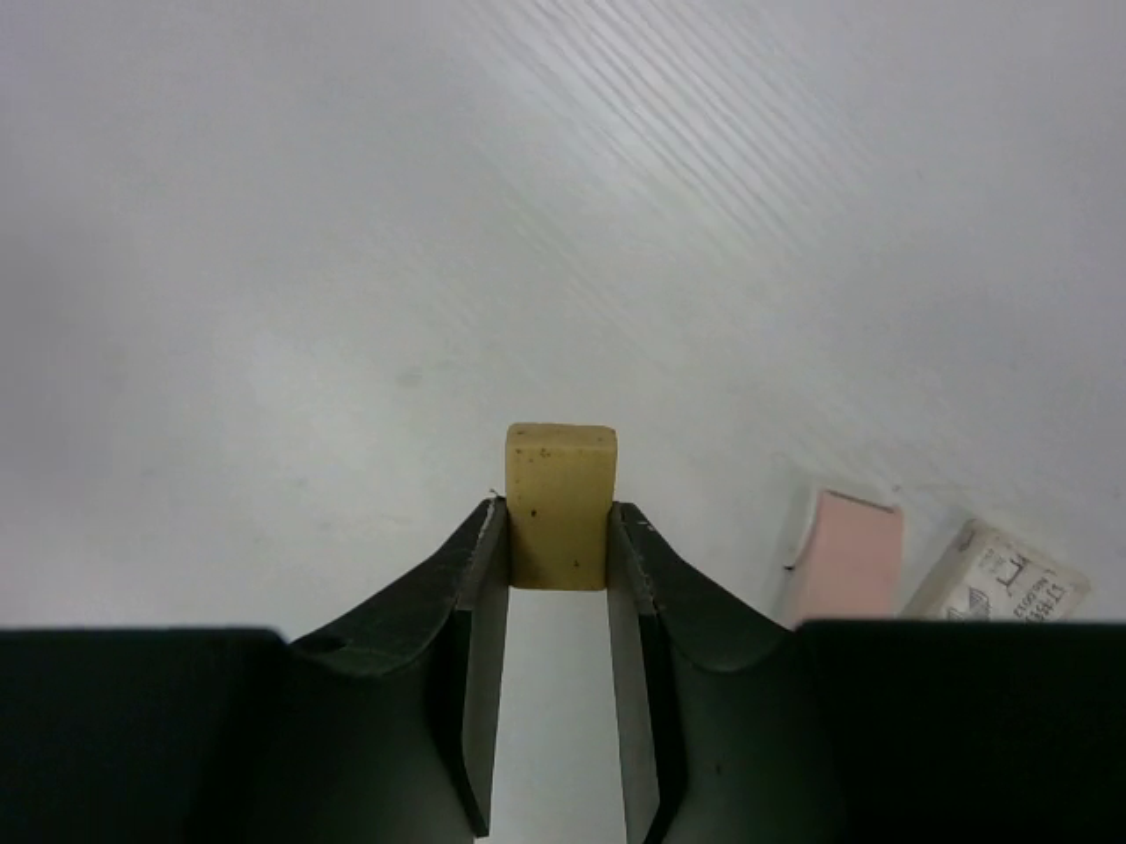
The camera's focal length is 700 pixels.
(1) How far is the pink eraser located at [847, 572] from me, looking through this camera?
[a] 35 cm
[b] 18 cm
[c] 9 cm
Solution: b
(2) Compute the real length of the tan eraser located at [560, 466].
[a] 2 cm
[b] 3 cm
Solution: b
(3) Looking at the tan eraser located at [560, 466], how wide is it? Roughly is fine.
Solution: 2 cm
